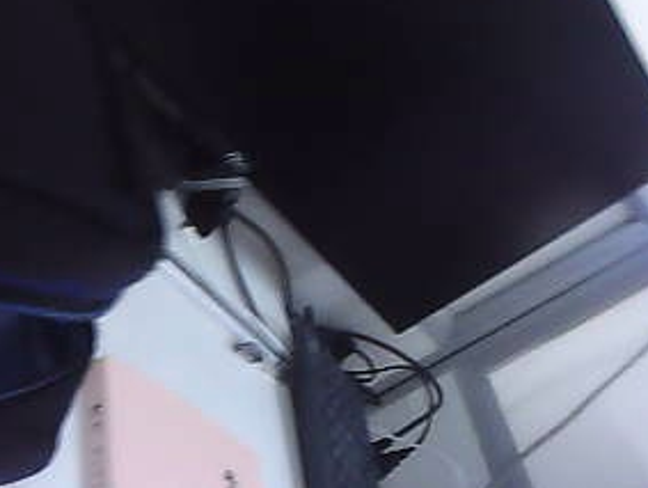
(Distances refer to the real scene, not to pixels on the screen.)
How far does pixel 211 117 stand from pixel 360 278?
0.224 meters

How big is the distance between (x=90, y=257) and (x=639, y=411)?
813 millimetres

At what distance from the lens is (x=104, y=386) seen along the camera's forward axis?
2.034ft

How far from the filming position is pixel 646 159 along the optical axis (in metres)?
0.892

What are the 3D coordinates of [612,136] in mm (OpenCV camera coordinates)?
(245, -91, 867)

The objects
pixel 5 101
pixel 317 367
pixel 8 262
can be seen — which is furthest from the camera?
pixel 317 367

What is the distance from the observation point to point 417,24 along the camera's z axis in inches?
29.84

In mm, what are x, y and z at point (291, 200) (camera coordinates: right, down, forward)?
(-26, -36, 853)

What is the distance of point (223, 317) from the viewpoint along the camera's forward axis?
859 mm

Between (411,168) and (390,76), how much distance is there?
95mm

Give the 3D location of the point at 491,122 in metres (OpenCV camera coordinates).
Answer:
(0.136, -0.098, 0.834)

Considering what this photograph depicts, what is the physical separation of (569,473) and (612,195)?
0.303 metres

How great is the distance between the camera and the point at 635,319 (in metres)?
1.114

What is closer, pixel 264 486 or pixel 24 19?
pixel 24 19

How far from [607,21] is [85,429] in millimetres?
484

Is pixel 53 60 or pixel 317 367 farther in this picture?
pixel 317 367

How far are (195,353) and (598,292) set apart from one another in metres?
0.537

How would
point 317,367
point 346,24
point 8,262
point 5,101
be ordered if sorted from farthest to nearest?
point 317,367 → point 346,24 → point 5,101 → point 8,262

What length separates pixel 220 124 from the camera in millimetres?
791

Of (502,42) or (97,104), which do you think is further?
(502,42)

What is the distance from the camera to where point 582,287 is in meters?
1.150

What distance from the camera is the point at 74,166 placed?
0.405 meters

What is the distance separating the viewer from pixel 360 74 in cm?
78.0
